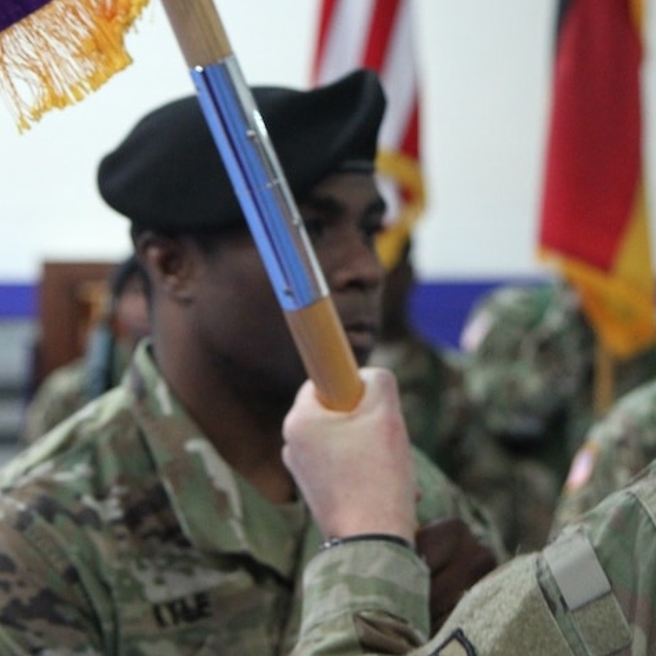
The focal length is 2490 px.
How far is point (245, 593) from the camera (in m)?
2.048
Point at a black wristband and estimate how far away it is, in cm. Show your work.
Position in the image: (366, 540)
Edge pixels: (321, 543), (410, 543)
Size in the image = 410 - 321 = 89 px
True size: about 6.3 cm
Depth = focal length * true size / size in the image = 2490 * 6.3 / 89 = 176.3 cm
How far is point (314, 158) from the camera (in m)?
2.077
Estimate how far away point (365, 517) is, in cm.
175.1
